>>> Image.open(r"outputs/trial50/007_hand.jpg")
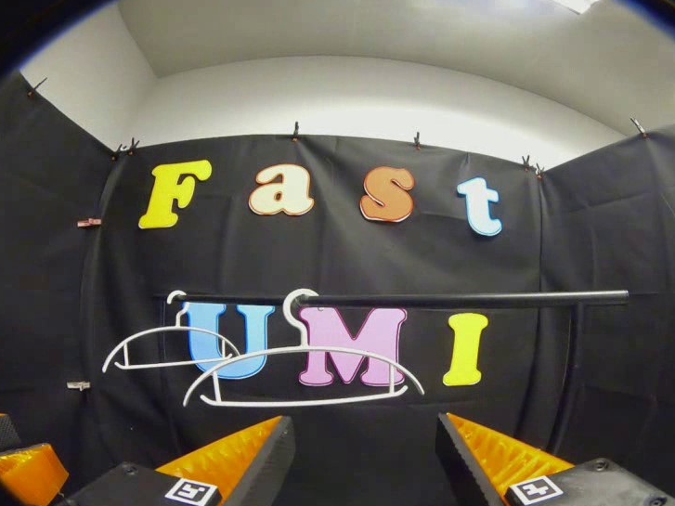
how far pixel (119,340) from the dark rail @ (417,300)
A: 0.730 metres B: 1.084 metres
B
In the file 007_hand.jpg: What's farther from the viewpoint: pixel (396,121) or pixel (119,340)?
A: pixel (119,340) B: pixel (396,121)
B
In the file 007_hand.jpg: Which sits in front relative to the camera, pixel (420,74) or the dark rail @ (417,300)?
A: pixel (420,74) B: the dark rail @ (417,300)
B
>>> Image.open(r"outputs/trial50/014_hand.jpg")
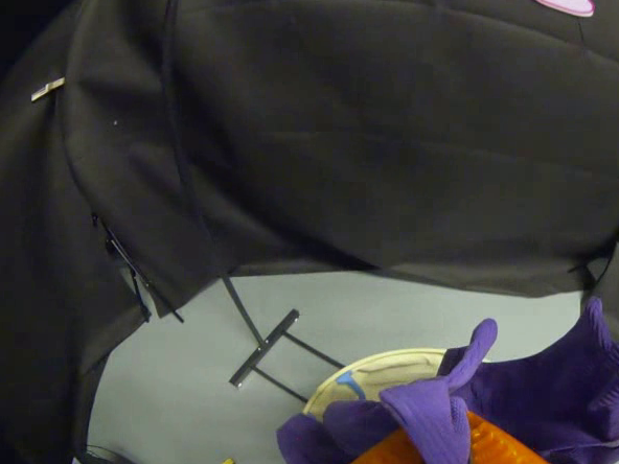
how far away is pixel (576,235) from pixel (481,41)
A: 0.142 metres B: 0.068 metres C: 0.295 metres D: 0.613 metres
D
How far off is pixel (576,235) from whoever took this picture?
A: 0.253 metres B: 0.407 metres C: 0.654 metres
C
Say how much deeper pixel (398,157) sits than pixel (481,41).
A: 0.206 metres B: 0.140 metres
A
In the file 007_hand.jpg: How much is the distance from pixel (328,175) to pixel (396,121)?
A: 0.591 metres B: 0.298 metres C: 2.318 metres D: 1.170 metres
A
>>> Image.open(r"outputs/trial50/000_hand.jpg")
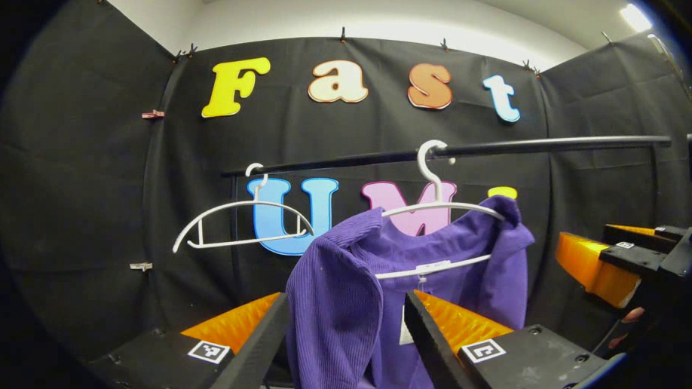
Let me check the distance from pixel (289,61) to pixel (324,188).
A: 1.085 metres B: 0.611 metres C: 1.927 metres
B
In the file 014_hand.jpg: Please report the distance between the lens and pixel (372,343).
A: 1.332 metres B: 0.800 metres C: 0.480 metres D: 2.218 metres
B
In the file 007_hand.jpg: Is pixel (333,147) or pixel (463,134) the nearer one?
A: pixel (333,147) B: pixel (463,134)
A
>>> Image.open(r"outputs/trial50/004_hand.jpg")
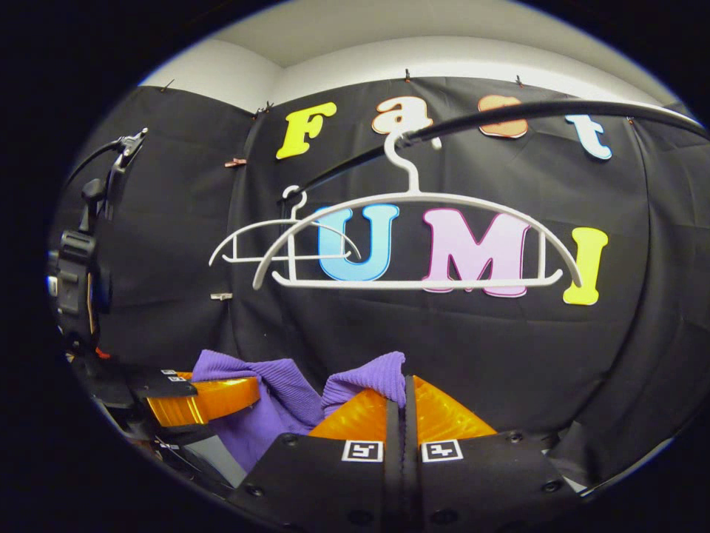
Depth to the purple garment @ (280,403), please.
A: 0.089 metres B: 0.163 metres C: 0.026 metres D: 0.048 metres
B
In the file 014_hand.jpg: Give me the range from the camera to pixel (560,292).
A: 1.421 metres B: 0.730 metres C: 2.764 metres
B
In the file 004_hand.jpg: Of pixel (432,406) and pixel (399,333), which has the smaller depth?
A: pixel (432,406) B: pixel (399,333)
A
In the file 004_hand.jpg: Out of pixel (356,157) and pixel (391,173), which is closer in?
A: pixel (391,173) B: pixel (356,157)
B
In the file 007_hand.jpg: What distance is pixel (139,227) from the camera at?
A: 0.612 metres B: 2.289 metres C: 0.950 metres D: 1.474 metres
C
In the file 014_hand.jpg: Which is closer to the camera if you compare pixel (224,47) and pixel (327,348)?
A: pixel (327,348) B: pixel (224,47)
B
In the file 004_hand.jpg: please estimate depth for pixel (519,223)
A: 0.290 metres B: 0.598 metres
B
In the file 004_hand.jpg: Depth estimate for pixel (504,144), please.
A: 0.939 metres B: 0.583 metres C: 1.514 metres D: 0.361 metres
B
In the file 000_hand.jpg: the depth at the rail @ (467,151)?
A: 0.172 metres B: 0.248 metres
B
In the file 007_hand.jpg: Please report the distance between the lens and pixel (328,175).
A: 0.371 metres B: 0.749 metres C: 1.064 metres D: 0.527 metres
C
